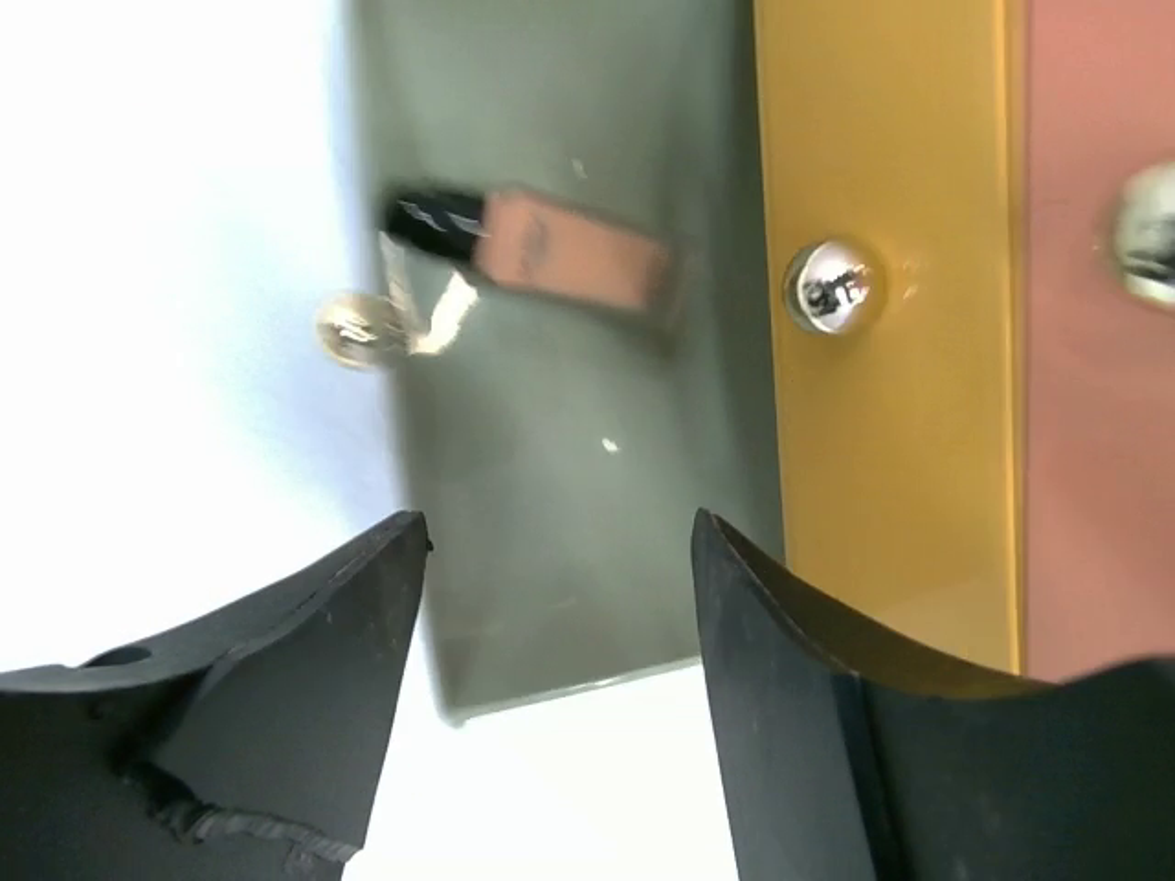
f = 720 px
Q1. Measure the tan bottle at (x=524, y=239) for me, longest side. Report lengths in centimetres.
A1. 11cm

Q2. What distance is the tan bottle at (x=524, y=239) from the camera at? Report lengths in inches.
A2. 9in

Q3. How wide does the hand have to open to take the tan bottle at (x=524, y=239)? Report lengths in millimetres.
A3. 29mm

